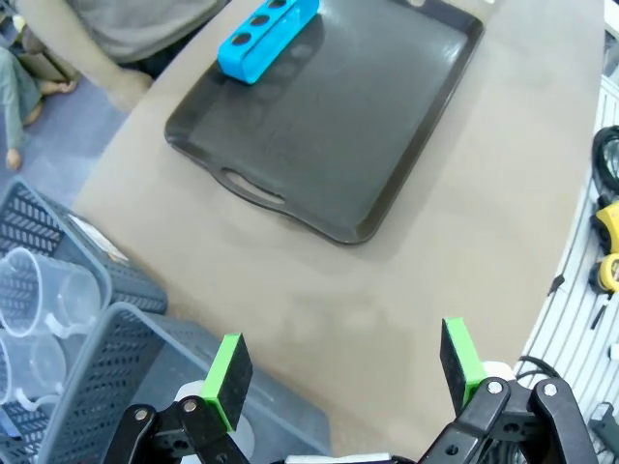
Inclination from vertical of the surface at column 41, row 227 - 3°
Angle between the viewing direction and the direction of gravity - 13°
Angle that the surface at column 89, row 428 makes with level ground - 87°
